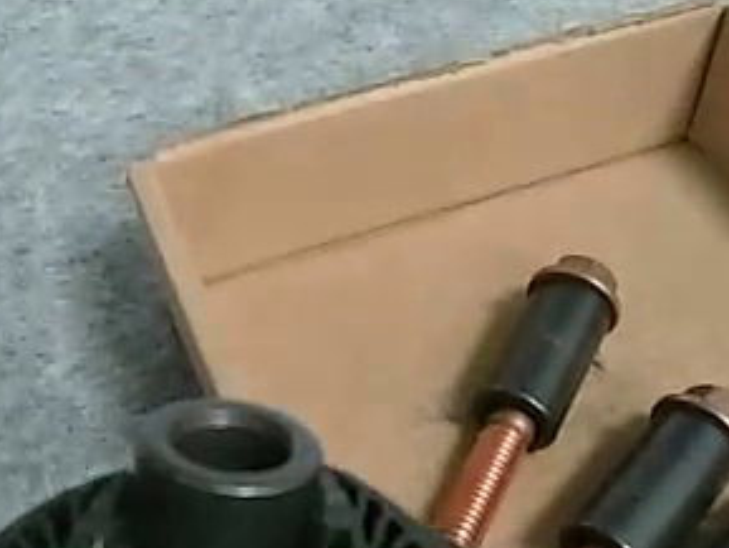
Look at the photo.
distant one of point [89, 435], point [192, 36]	point [192, 36]
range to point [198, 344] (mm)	201
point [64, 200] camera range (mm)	296
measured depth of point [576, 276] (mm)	244
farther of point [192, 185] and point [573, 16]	point [573, 16]
